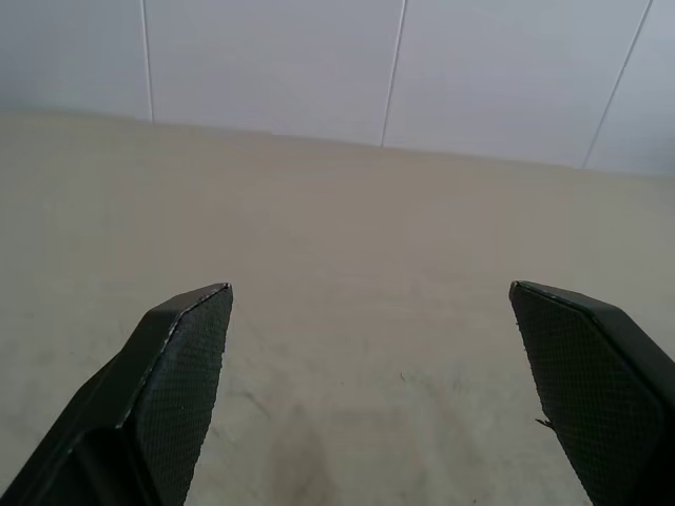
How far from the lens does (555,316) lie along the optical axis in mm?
84

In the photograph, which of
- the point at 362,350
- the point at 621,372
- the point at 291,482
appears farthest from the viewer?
the point at 362,350

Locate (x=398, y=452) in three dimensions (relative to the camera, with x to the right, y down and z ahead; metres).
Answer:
(0.025, 0.087, 0.181)

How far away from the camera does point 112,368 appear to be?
64mm

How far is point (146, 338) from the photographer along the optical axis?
6.9cm

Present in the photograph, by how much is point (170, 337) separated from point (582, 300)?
0.077 meters

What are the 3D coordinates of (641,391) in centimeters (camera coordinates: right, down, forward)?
(4.5, 2.0, 6.1)

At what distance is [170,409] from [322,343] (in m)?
0.168

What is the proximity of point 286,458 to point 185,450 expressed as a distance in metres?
0.111

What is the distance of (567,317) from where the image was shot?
0.079m

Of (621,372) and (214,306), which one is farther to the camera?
(214,306)

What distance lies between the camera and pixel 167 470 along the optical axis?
6.6cm

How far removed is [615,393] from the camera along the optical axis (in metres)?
0.066

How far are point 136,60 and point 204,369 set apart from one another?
641 mm

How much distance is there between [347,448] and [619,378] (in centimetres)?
13.8

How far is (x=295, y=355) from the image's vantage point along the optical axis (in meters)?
0.223

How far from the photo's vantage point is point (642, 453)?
6.1 centimetres

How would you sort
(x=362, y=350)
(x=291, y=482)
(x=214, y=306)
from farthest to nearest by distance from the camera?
(x=362, y=350) > (x=291, y=482) > (x=214, y=306)

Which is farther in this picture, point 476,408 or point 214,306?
point 476,408

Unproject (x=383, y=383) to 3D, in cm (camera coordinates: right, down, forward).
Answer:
(2.2, 6.7, 21.4)

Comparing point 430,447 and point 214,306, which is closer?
point 214,306

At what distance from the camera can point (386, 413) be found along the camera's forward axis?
19.8 cm

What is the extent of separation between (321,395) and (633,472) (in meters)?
0.153
